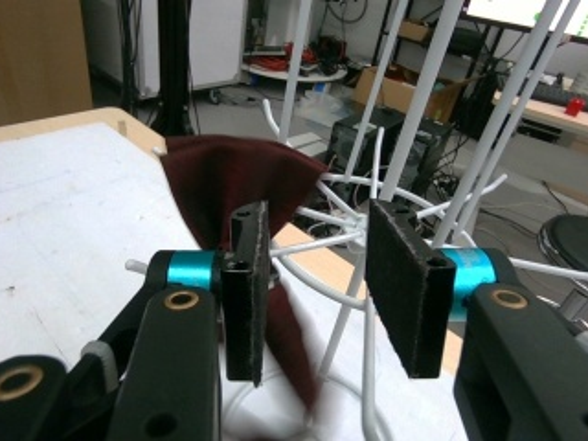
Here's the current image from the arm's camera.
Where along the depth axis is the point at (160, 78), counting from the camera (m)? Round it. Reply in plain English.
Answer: Relative to the camera, the point at (160, 78) sits at a depth of 1.4 m.
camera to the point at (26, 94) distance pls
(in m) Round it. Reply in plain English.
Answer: As far as I can tell, the point at (26, 94) is 1.8 m from the camera.
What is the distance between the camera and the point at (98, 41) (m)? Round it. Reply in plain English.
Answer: From the viewpoint of this photo, the point at (98, 41) is 2.2 m away.
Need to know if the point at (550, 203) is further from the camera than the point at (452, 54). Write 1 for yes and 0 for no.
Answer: 0
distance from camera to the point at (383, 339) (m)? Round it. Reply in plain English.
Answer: The distance between the lens and the point at (383, 339) is 0.4 m.
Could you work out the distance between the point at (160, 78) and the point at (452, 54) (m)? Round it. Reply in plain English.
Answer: The distance from the point at (160, 78) to the point at (452, 54) is 2.0 m.
